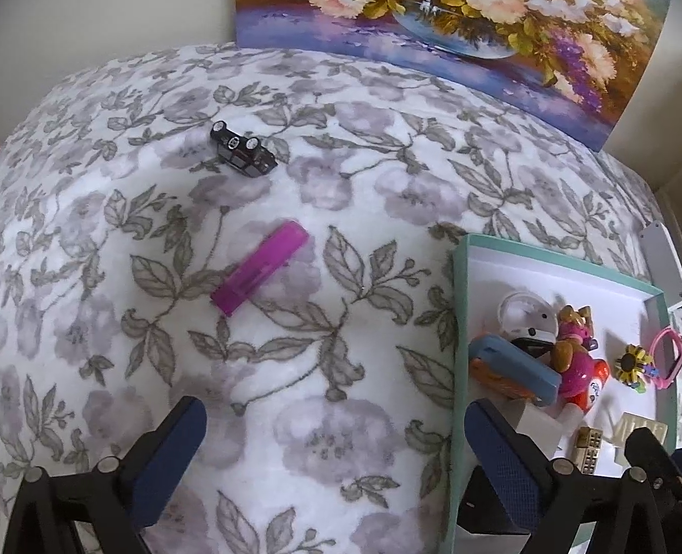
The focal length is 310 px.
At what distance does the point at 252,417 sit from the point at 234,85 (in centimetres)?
36.2

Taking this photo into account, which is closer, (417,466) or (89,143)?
(417,466)

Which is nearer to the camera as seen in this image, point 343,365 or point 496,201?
point 343,365

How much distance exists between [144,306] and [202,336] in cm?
5.5

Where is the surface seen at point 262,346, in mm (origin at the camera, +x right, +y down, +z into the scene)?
(-50, 43, 189)

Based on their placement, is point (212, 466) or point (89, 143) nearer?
point (212, 466)

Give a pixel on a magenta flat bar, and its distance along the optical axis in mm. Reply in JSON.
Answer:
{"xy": [260, 267], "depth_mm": 203}

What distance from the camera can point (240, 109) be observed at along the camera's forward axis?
0.289 m

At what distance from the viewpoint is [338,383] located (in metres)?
0.183

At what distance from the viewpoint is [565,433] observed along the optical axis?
159mm

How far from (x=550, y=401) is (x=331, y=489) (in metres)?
0.148

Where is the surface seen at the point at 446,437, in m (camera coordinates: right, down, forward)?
(0.069, 0.102, 0.173)

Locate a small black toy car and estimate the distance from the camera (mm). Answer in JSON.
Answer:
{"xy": [242, 149], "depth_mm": 225}

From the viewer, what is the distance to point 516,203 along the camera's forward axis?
0.859ft

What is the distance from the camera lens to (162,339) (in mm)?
184

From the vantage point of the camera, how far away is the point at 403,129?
282mm

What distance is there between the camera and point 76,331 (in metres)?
0.177

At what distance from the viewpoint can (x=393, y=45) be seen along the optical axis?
33.5 cm

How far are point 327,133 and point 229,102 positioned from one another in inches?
5.12
